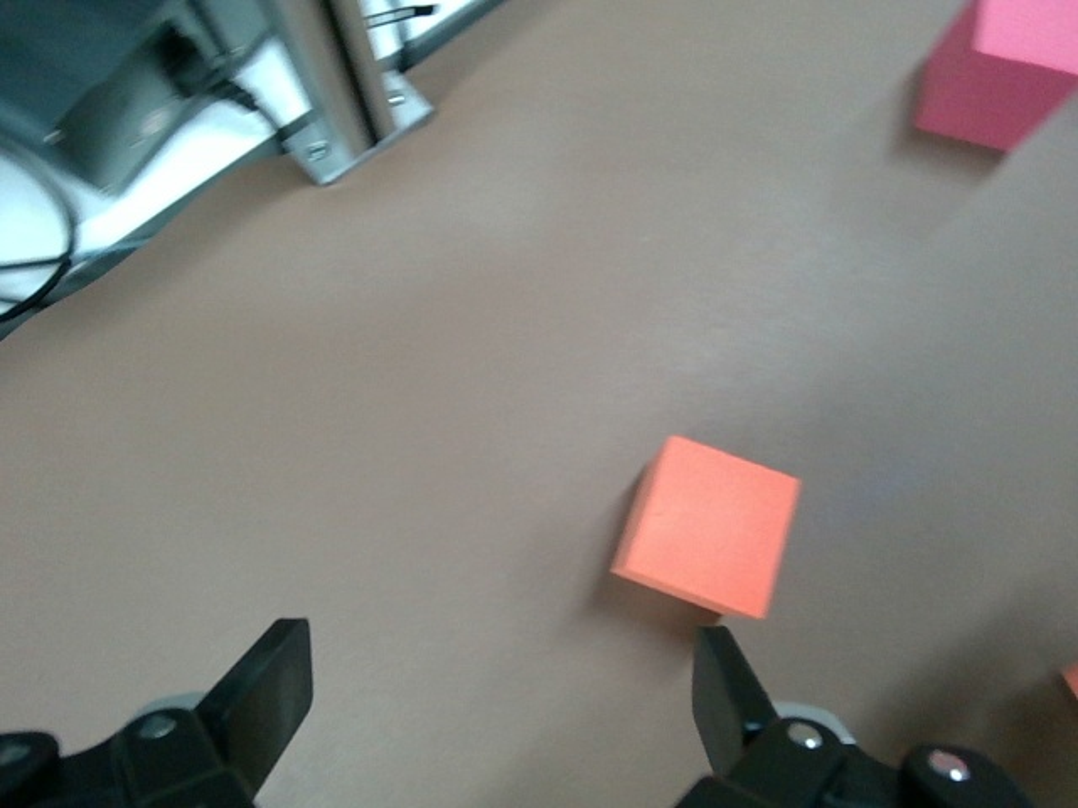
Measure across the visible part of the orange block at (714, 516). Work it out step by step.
Real size ≈ 6.5 cm
Edges: (686, 599), (735, 456)
Apparent size = √((735 − 686)² + (599 − 456)²) = 151 px
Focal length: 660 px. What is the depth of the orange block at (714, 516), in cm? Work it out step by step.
Distance = focal length × real size / apparent size = 660 × 6.5 / 151 = 28.4 cm
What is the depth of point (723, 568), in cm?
27.2
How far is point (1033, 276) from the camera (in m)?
0.376
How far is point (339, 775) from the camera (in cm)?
30.4
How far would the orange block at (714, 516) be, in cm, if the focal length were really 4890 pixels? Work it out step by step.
Distance = focal length × real size / apparent size = 4890 × 6.5 / 151 = 210.5 cm
